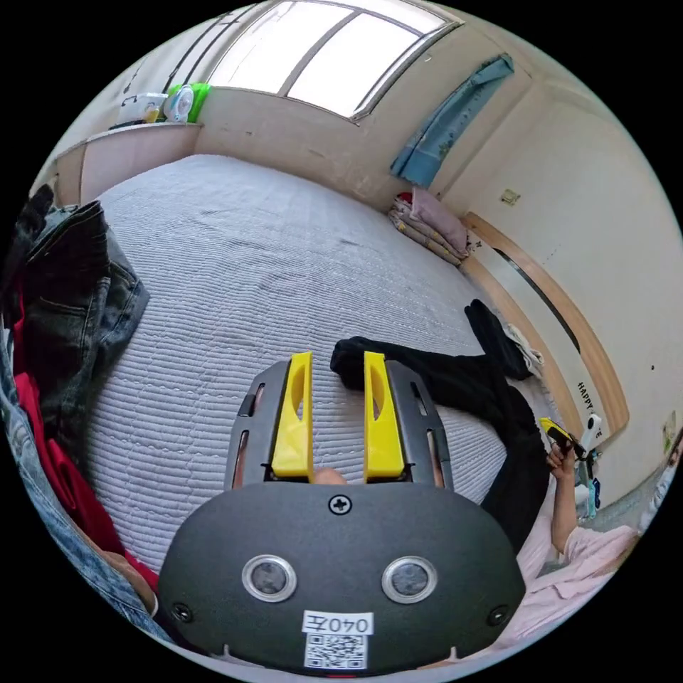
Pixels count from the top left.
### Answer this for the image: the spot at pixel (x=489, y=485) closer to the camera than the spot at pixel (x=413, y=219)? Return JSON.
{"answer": true}

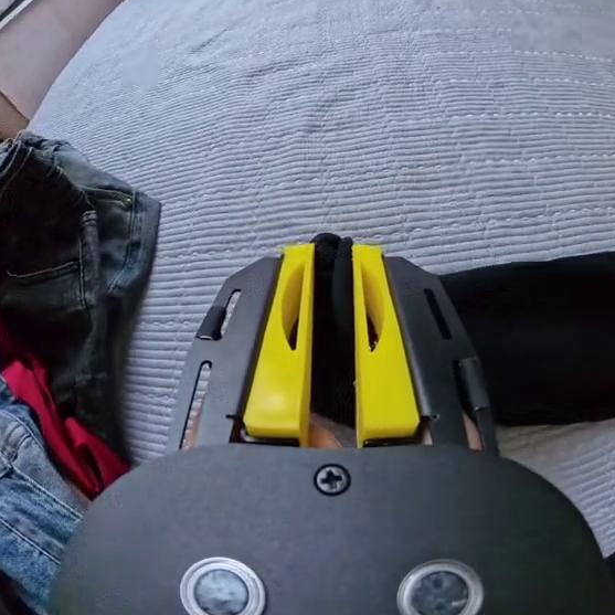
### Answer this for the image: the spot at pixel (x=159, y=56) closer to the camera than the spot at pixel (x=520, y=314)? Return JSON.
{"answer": false}

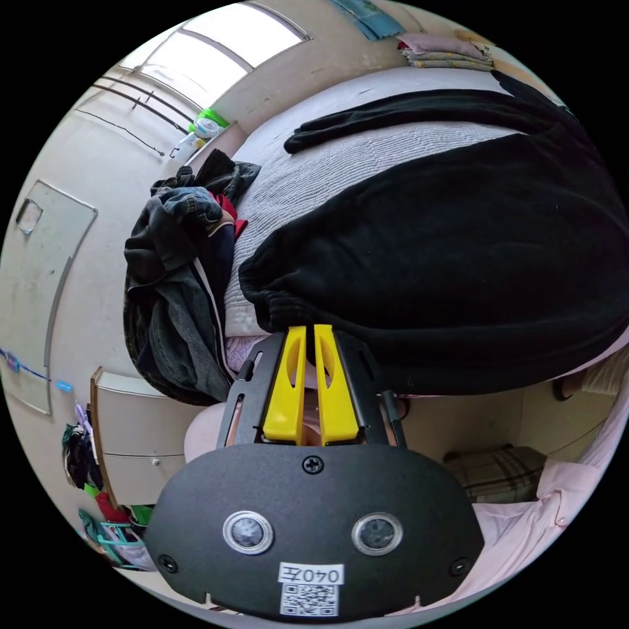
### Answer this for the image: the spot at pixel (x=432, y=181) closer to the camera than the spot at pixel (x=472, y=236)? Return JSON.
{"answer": false}

